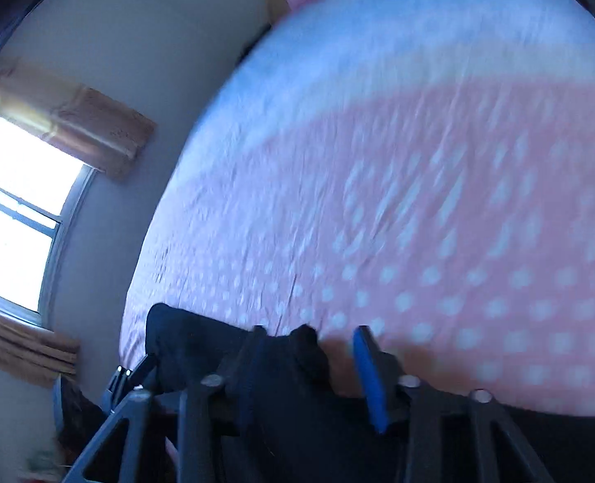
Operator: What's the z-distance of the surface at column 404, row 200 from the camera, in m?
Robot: 0.154 meters
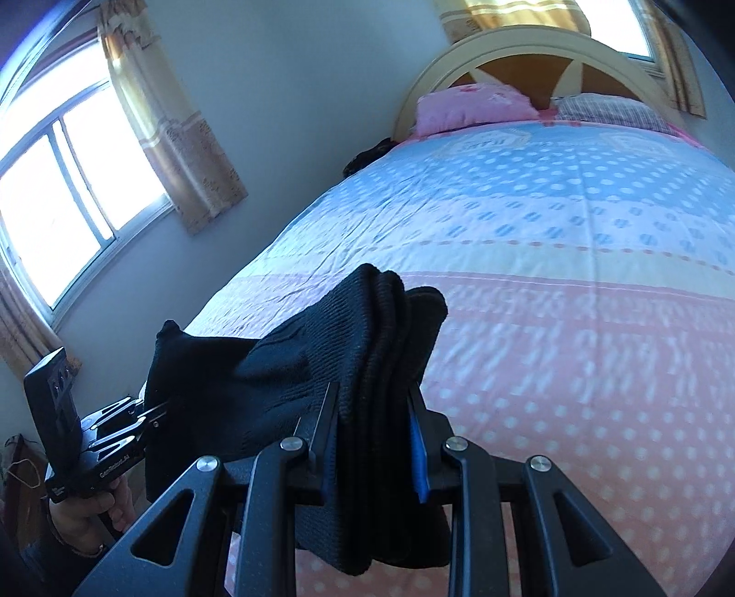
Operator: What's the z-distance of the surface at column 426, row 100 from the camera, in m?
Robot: 1.041 meters
